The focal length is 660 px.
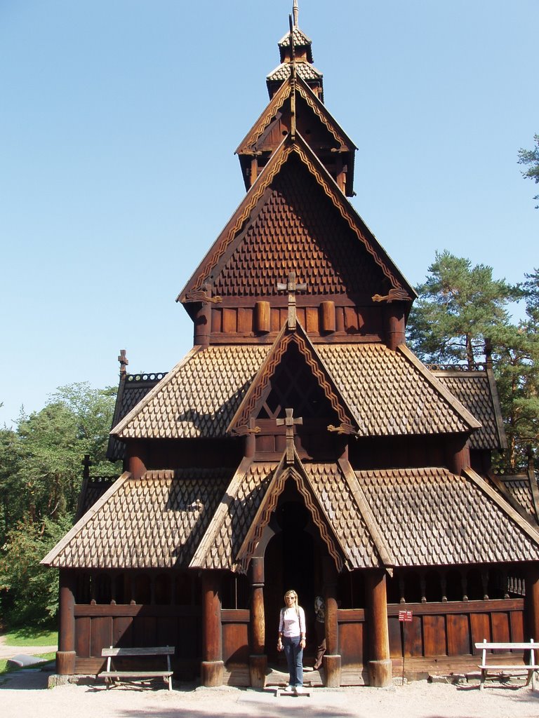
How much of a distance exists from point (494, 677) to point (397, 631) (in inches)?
67.1

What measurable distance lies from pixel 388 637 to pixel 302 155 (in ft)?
34.4

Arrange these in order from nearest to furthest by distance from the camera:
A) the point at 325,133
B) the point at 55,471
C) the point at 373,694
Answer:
1. the point at 373,694
2. the point at 325,133
3. the point at 55,471

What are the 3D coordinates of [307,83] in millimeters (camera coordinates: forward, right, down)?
(19188, 1106, -7989)

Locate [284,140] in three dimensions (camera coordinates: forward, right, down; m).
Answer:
(15.55, 0.35, -5.13)

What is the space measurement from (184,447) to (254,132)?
8.63 m

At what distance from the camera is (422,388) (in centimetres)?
1367

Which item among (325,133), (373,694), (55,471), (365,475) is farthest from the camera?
(55,471)

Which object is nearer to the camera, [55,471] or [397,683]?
[397,683]

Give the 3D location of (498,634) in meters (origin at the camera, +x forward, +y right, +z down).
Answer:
(11.52, 3.98, 4.79)

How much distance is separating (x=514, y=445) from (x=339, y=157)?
66.6 feet

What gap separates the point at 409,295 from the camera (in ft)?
48.1

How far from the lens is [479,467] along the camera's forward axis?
47.8ft

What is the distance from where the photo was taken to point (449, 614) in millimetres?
11539

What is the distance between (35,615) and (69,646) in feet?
104

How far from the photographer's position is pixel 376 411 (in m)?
13.2

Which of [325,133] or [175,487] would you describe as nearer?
[175,487]

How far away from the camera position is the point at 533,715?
29.1 feet

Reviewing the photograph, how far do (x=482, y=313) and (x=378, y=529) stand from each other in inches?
1100

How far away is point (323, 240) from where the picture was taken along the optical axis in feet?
50.4

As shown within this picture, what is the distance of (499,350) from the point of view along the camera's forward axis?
33.0 metres

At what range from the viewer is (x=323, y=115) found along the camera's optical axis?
17.0 m

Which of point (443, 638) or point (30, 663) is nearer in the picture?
point (443, 638)
